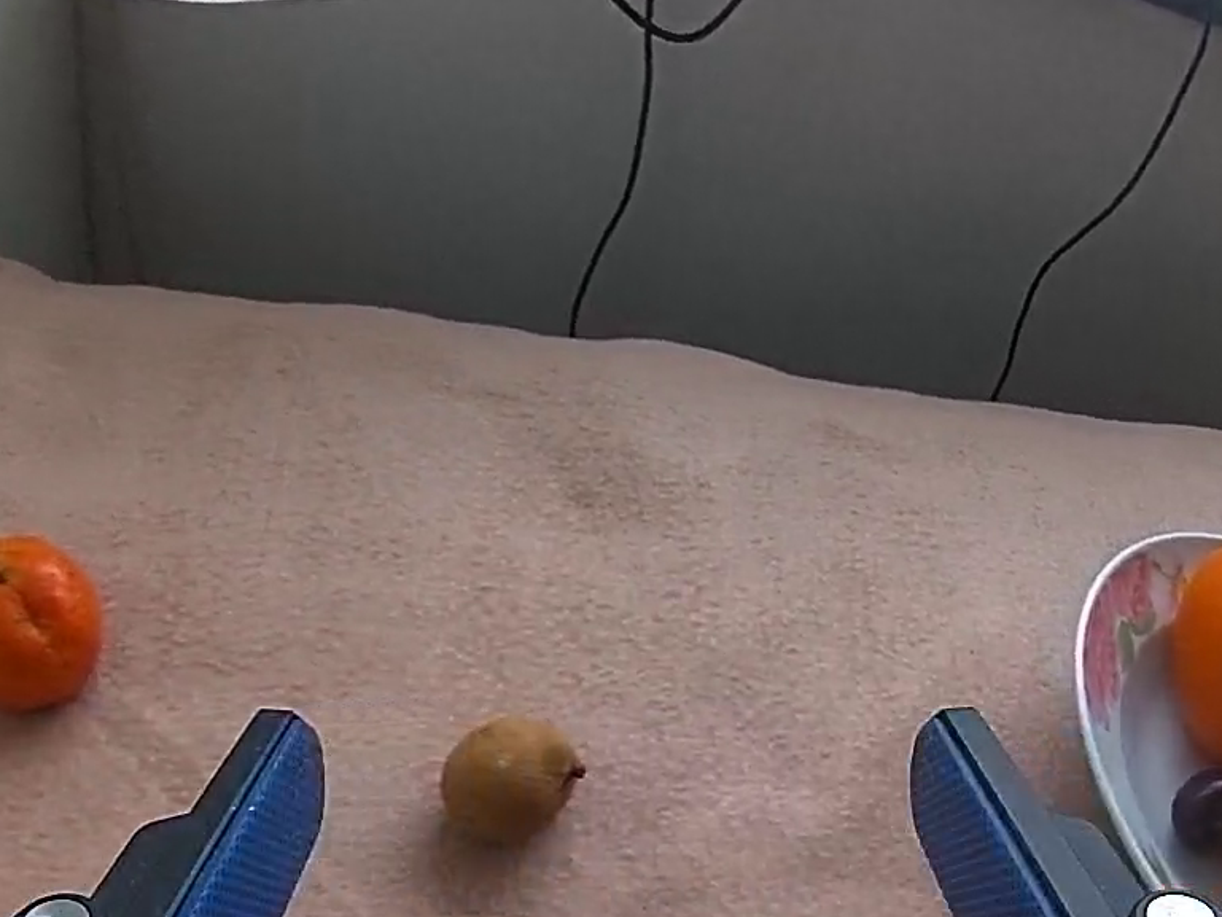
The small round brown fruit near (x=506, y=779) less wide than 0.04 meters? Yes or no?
Yes.
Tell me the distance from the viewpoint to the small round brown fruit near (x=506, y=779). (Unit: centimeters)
Somewhere near 19.0 centimeters.
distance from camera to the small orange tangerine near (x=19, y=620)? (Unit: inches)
Estimated at 7.2 inches.
